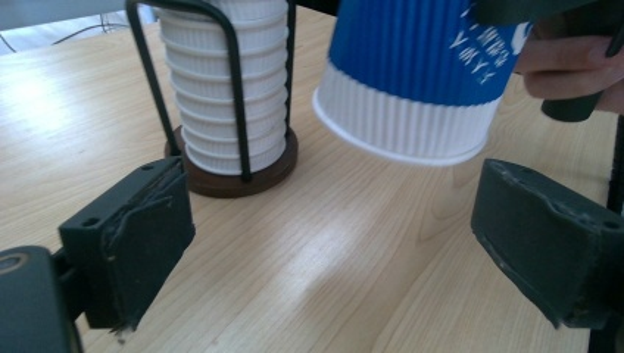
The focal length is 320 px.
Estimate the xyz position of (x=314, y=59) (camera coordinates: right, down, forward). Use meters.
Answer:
(0.005, -0.158, 0.432)

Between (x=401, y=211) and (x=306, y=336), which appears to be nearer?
(x=306, y=336)

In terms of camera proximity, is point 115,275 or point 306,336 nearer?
point 115,275

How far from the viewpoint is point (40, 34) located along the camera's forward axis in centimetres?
177.9

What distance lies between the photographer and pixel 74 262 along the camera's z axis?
6.3 centimetres

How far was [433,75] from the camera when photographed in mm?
100

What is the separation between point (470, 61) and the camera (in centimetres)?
9.7

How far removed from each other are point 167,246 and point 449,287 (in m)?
0.172

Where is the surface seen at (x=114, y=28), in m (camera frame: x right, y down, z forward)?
(-1.241, -0.932, 1.997)

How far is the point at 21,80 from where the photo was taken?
332 millimetres

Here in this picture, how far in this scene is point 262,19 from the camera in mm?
174

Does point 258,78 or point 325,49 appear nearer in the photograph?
point 258,78

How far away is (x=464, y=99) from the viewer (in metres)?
0.104

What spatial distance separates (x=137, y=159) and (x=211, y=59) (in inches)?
4.94

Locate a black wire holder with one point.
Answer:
(240, 116)

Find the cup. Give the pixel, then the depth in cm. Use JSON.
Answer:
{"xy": [420, 81], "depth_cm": 10.1}

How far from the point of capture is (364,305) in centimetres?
18.0

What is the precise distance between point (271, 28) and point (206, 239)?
0.442 feet

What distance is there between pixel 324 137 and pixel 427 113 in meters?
0.194
